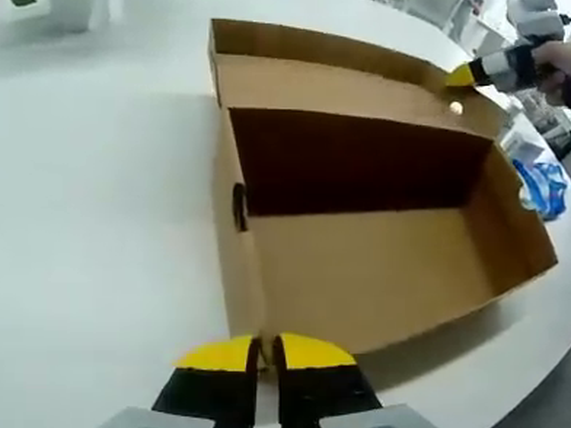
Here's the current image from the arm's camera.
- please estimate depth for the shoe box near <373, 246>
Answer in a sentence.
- That's 24.6 centimetres.
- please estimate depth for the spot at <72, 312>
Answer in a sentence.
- That's 16.7 centimetres.
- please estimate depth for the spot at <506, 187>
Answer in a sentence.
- That's 26.9 centimetres.
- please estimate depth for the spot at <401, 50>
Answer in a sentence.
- That's 62.8 centimetres.
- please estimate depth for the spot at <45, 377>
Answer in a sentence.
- That's 13.5 centimetres.
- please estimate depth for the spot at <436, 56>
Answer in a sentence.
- That's 71.1 centimetres.
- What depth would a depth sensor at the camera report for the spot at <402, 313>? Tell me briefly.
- 21.3 centimetres.
